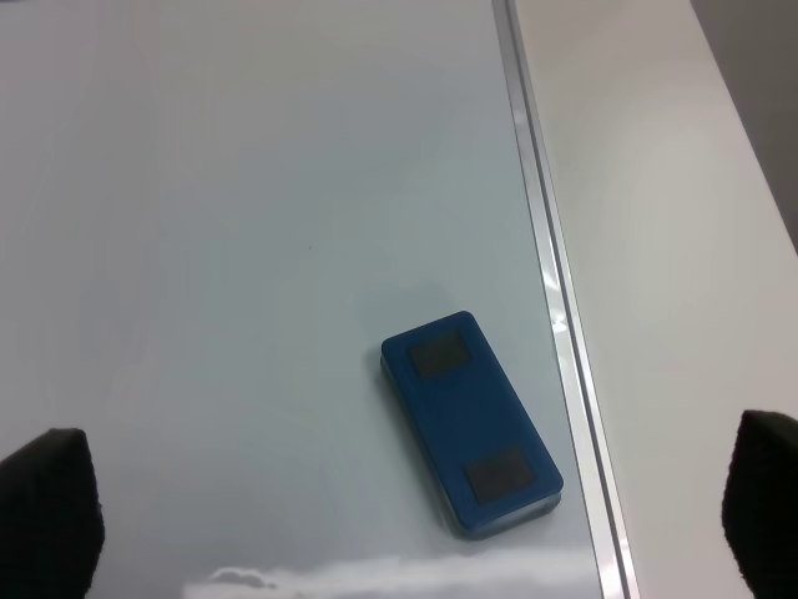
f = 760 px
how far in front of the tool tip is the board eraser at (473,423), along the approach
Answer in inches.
approx. 8.9 in
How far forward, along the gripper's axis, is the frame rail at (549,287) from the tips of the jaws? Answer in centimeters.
approx. 33.0 cm
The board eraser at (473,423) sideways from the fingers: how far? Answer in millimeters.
right 40 mm
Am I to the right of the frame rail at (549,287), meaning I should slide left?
no
